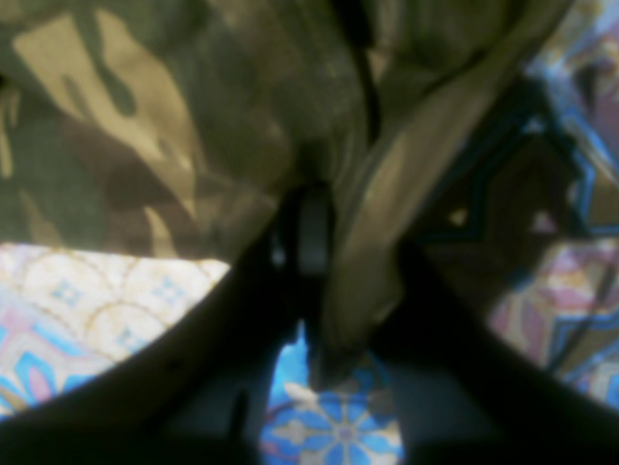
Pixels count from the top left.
Question: If I drew a straight line from pixel x=134, y=256 to pixel x=289, y=394, how long would it be? [millimetres] Leave out the unit.
Answer: 74

Question: Which object has the greater depth, pixel x=515, y=171 or pixel x=290, y=376?
Answer: pixel x=290, y=376

Question: What depth would a depth sensor at the camera report for pixel x=605, y=227? [millimetres] Leave out the unit.
Answer: 105

Question: How far does the camera sit from pixel x=289, y=394? [millimetres] Leave out the unit.
Answer: 140

